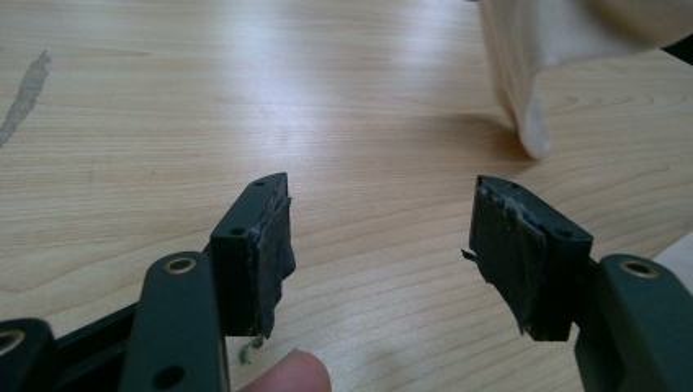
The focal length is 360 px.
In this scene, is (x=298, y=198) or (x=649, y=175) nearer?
(x=298, y=198)

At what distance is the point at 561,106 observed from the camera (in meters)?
0.298

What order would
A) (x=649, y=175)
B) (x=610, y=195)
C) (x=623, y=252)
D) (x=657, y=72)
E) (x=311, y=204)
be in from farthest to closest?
(x=657, y=72)
(x=649, y=175)
(x=610, y=195)
(x=623, y=252)
(x=311, y=204)

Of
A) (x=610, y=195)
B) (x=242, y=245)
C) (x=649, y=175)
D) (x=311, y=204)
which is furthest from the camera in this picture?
(x=649, y=175)

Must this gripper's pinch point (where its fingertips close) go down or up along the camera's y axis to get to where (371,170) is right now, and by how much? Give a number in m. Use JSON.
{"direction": "up", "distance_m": 0.021}

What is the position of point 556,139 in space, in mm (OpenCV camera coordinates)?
(151, -41, 253)

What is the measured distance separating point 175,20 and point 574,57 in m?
0.261

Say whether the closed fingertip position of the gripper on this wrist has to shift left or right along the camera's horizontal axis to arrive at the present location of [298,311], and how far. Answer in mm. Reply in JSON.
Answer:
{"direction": "left", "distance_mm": 27}

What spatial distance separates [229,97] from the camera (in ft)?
0.672

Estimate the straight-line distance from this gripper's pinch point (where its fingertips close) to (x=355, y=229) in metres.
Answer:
0.043

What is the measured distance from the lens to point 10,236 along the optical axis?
0.121 m

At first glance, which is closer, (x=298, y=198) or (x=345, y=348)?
(x=345, y=348)

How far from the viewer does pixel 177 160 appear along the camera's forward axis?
16.2 centimetres

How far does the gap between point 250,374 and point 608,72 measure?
1.555 feet

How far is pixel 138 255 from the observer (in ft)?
0.412

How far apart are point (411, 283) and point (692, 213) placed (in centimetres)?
21.1

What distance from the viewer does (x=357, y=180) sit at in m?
0.178

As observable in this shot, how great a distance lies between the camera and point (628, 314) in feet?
0.182

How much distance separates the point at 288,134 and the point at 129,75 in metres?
0.098

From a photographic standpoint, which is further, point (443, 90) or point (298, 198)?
point (443, 90)

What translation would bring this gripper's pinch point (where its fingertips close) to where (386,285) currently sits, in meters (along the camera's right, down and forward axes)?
(0.006, 0.027, 0.025)

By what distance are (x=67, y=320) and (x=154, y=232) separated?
0.038 meters

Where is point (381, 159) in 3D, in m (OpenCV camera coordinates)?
(0.019, -0.020, 0.194)

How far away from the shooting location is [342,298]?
131mm

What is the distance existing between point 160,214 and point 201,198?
17mm

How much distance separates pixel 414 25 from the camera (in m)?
0.365

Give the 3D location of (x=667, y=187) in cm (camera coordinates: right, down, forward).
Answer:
(21.9, -0.6, 24.0)
